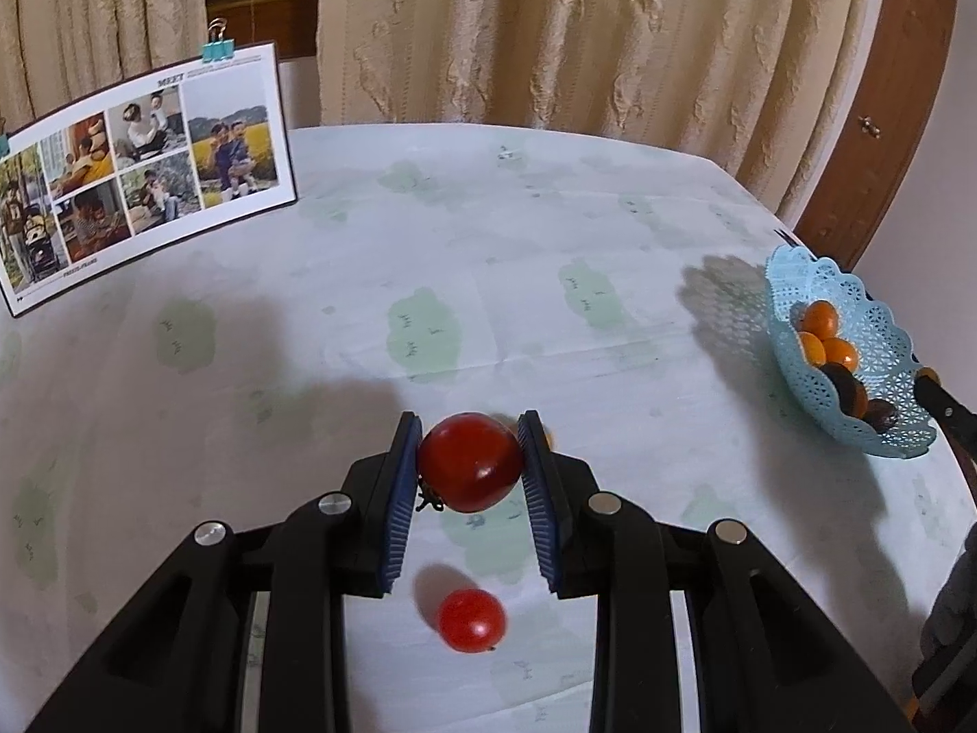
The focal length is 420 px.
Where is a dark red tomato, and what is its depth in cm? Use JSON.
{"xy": [469, 460], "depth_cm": 10.5}
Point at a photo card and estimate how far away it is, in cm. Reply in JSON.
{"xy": [131, 173], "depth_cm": 23.4}
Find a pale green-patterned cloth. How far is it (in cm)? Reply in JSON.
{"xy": [337, 308], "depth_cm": 25.3}
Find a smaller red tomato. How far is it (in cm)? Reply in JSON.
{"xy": [472, 618], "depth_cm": 12.6}
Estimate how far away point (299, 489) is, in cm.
17.1
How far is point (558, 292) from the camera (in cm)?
28.8
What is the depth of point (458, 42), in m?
0.488
